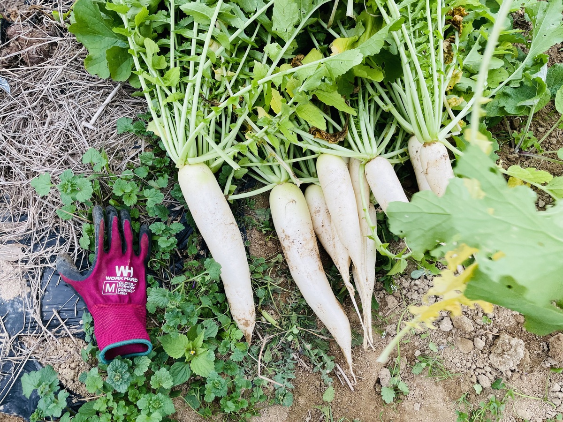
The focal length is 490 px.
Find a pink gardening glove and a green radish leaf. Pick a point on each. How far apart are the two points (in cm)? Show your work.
Pink gardening glove: at (114, 286), depth ≈ 79.6 cm
Green radish leaf: at (334, 101), depth ≈ 73.7 cm
Difference in the image plane ≈ 45.0 cm
Depth difference = 79.6 - 73.7 = 5.9 cm
Straight-line distance = √(difference in the image plane² + depth difference²) = √(45.0² + 5.9²) = 45.4 cm
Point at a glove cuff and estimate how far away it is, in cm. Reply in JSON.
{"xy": [121, 331], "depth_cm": 76.7}
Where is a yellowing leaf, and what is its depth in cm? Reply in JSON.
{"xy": [449, 290], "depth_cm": 49.2}
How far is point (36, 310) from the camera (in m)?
0.792
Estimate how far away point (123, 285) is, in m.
0.804
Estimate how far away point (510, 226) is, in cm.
49.3
